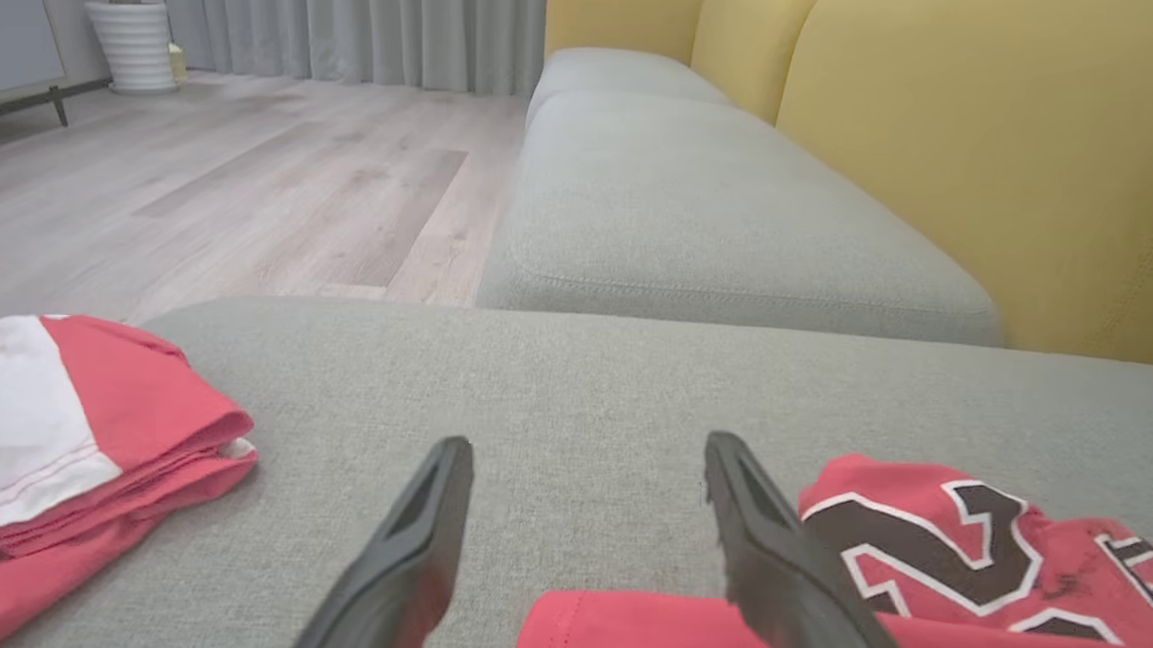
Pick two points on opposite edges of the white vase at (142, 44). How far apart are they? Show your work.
Actual size ≈ 28.0 cm
Edges: (103, 50), (169, 41)
Size in pixels = √((169 − 103)² + (50 − 41)²) = 67 px
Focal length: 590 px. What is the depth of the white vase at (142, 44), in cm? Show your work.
Distance from the camera = focal length × actual size ÷ size in pixels = 590 × 28.0 ÷ 67 = 246.6 cm
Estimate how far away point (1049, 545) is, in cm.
17.5
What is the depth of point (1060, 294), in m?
0.612
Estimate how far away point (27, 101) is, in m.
2.153
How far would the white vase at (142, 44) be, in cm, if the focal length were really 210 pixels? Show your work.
Distance from the camera = focal length × actual size ÷ size in pixels = 210 × 28.0 ÷ 67 = 87.8 cm
